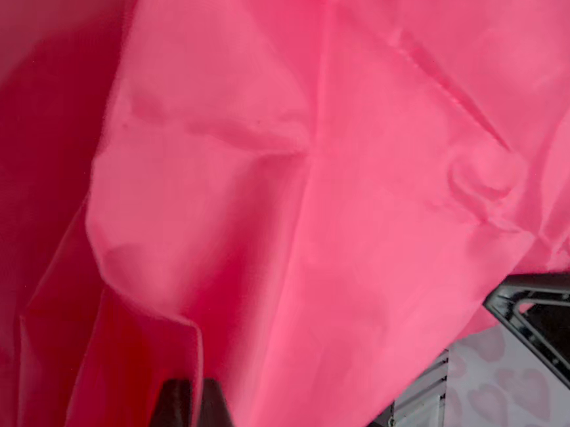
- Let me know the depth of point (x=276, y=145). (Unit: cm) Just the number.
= 9.9
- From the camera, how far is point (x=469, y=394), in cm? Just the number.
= 89.7
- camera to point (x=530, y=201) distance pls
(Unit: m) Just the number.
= 0.160
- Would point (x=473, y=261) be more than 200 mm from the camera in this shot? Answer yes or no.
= no
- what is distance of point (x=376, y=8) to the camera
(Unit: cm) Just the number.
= 10.6
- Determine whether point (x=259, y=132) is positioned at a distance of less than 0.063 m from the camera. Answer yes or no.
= no
